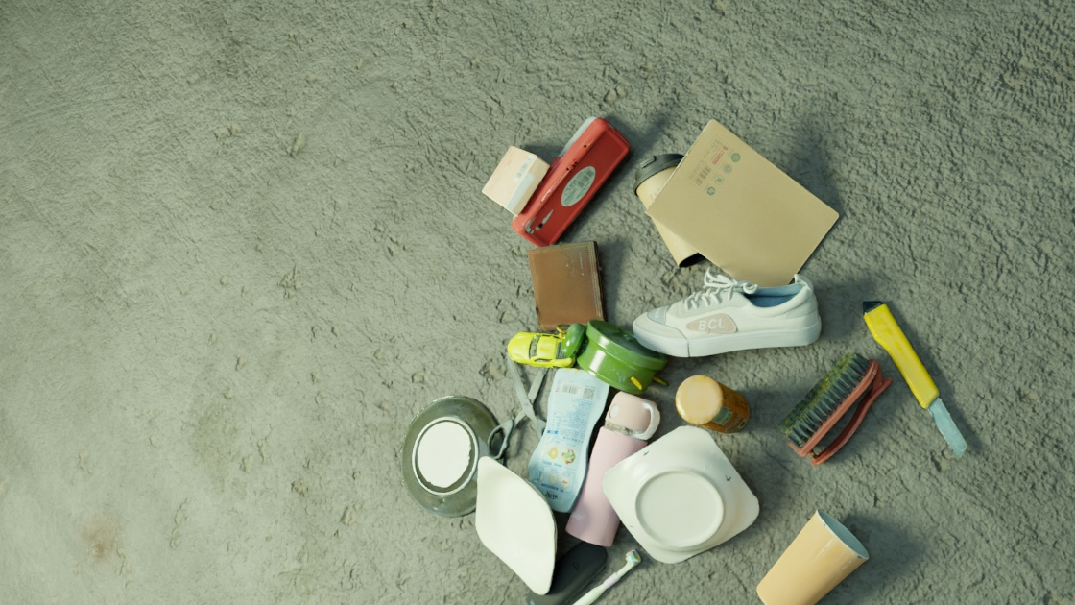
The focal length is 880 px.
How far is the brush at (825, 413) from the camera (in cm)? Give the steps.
Edges: (877, 361), (795, 451)
True span across the view ≈ 14.9 cm
Span in the image = √((877 − 795)² + (451 − 361)²) = 122 px
Distance from the camera = focal length × true span / span in the image = 880 × 14.9 / 122 = 107.5 cm
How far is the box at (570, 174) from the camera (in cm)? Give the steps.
Edges: (614, 127), (526, 239)
True span across the view ≈ 20.5 cm
Span in the image = √((614 − 526)² + (239 − 127)²) = 142 px
Distance from the camera = focal length × true span / span in the image = 880 × 20.5 / 142 = 127.0 cm
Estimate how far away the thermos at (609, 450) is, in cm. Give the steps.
Edges: (640, 397), (584, 542)
True span across the view ≈ 20.3 cm
Span in the image = √((640 − 584)² + (542 − 397)²) = 155 px
Distance from the camera = focal length × true span / span in the image = 880 × 20.3 / 155 = 115.3 cm
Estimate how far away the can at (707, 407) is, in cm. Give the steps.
Edges: (676, 392), (749, 417)
True span across the view ≈ 9.5 cm
Span in the image = √((749 − 676)² + (417 − 392)²) = 77 px
Distance from the camera = focal length × true span / span in the image = 880 × 9.5 / 77 = 108.6 cm
